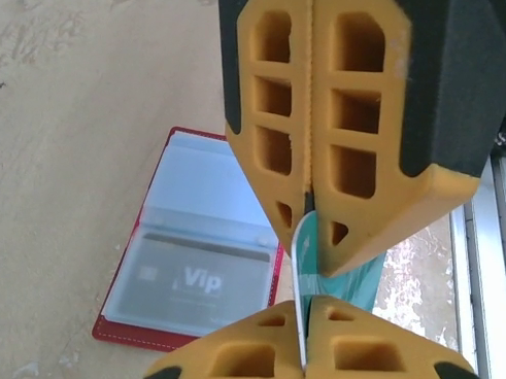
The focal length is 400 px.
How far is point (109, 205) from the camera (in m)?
0.284
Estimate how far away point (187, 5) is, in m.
0.395
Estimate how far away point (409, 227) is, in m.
0.081
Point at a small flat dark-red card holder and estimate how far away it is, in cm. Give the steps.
Position in the image: (214, 181)
Edges: (133, 227), (278, 283)
Size in the image = sqrt((278 - 133)^2 + (283 - 227)^2) = 155 px
Real size: about 10.6 cm
Distance from the camera = focal length * real size / size in the image = 400 * 10.6 / 155 = 27.4 cm
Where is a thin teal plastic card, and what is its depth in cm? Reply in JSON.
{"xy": [350, 286], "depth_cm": 10.7}
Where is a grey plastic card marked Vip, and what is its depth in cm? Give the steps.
Position in the image: (196, 279)
Edges: (125, 276), (264, 300)
Size in the image = sqrt((264 - 125)^2 + (300 - 276)^2) = 141 px
Real size: about 9.0 cm
Distance from the camera = focal length * real size / size in the image = 400 * 9.0 / 141 = 25.5 cm
